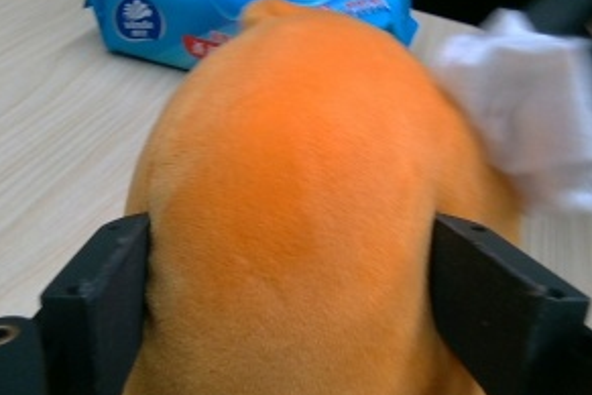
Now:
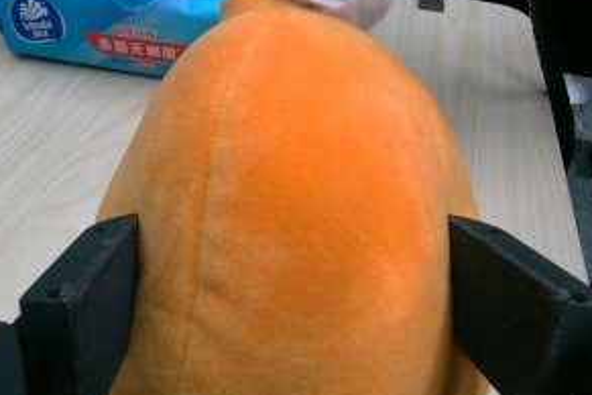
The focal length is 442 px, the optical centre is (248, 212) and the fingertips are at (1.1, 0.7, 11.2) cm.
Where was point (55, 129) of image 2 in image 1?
[145, 121]
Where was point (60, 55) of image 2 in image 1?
[152, 55]
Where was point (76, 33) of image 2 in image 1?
[173, 35]
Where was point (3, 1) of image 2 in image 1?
[110, 0]
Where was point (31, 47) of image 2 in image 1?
[127, 45]
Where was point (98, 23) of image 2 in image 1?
[196, 28]
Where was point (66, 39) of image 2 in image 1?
[162, 40]
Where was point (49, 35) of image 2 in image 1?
[147, 35]
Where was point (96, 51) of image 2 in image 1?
[188, 54]
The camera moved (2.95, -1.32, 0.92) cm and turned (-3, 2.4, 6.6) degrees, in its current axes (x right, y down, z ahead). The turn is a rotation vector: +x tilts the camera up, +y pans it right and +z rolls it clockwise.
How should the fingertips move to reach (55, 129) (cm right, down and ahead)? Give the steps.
Match in image 1: (145, 121)
Lens distortion: small
Without the rotation = (145, 121) rotated by (3, -2.4, -6.6) degrees = (113, 109)
Parallax in x = 113 - 55 = 58 px
Pixels from centre = 113 - 248 = -135 px
Depth = (focal length * move right - pixels from centre * move ahead) / parallax = (442 * 2.95 - (-135) * 0.92) / 58 = (1303.9 - (-124.2)) / 58 = 1428.1 / 58 = 24.6 cm
Right of the camera = (x - centre x) * depth / focal length = (55 - 248) * 24.6 / 442 = -10.7 cm
Down from the camera = (y - centre y) * depth / focal length = (129 - 212) * 24.6 / 442 = -4.6 cm
Offset = (right, down, depth) - fingertips = (-10.7, -4.6, 24.6) - (1.1, 0.7, 11.2) = (-11.8, -5.3, 13.4) cm
Between the fingers? no
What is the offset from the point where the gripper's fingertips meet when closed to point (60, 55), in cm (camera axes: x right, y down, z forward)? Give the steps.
Match in image 1: (152, 55)
Lens distortion: small
Without the rotation = (152, 55) rotated by (3, -2.4, -6.6) degrees = (111, 40)
Parallax in x = 111 - 60 = 51 px
Pixels from centre = 111 - 248 = -137 px
Depth = (focal length * move right - pixels from centre * move ahead) / parallax = (442 * 2.95 - (-137) * 0.92) / 51 = (1303.9 - (-126.04)) / 51 = 1429.94 / 51 = 28.0 cm
Right of the camera = (x - centre x) * depth / focal length = (60 - 248) * 28.0 / 442 = -11.9 cm
Down from the camera = (y - centre y) * depth / focal length = (55 - 212) * 28.0 / 442 = -9.9 cm
Offset = (right, down, depth) - fingertips = (-11.9, -9.9, 28.0) - (1.1, 0.7, 11.2) = (-13.0, -10.6, 16.8) cm
Between the fingers? no
